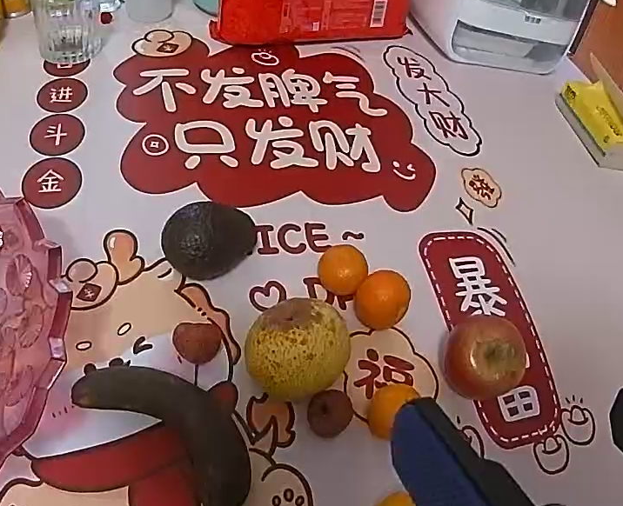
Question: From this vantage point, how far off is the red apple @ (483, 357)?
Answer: 14.6in

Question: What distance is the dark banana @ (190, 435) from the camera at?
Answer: 12.2in

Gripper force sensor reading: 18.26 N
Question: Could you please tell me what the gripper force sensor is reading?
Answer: The gripper force sensor reads 18.26 N.

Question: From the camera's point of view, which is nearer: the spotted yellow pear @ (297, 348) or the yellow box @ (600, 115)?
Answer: the spotted yellow pear

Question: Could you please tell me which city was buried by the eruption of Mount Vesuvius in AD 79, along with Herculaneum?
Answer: Pompeii was buried by that eruption along with Herculaneum.

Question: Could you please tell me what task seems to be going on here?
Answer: Apparently picking up or sorting fruit

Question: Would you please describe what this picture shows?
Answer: Various fruits, including a dark banana, an avocado and a red apple, lie on a tabletop printed with red Chinese lettering and cartoons, with a pink tray at the left and a blue and black gripper part reaching in from below.

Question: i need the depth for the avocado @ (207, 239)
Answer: 14.8in

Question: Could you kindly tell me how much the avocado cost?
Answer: Can't tell from the photo

